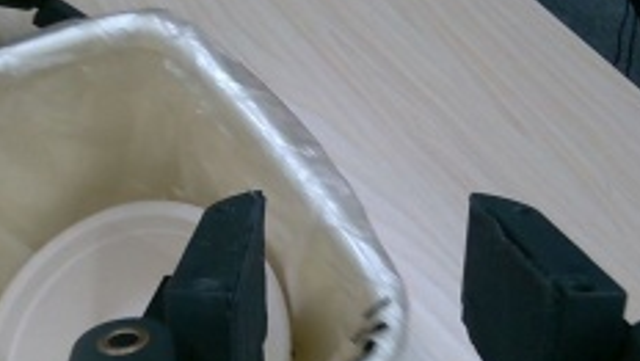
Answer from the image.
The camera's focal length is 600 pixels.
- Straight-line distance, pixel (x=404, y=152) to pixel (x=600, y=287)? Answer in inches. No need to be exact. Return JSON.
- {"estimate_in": 12}
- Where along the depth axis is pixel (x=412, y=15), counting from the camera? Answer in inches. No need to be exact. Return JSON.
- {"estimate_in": 18}
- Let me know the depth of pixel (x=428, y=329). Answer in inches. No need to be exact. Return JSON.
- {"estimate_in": 13}
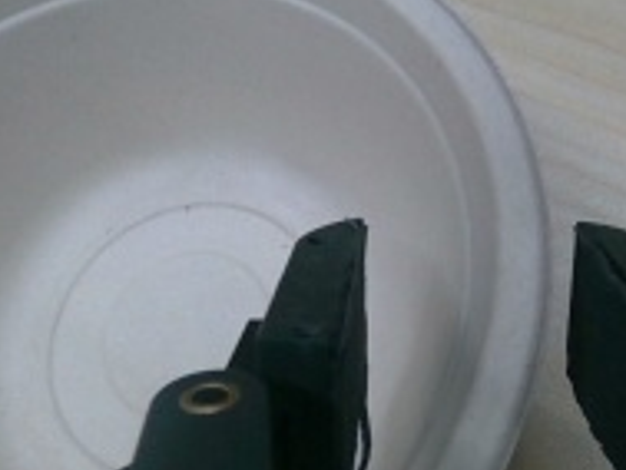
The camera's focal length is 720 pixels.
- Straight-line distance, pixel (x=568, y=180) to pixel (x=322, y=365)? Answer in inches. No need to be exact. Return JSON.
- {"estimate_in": 4}
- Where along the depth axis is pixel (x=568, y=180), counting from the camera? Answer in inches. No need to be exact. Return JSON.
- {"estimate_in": 6}
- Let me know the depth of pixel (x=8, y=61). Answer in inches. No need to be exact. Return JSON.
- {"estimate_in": 6}
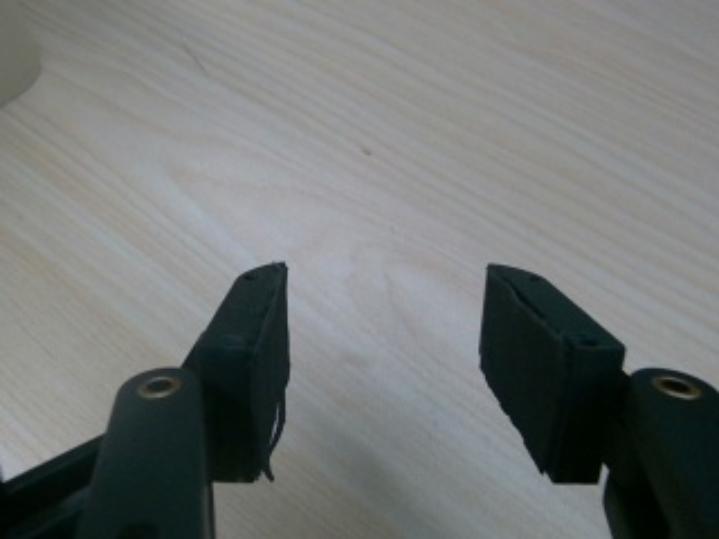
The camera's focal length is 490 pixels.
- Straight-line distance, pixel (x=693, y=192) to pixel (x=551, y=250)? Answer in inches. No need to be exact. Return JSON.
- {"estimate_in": 3}
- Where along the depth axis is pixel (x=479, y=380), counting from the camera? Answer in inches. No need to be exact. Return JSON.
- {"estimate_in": 6}
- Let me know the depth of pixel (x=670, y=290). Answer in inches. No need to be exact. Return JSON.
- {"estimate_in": 7}
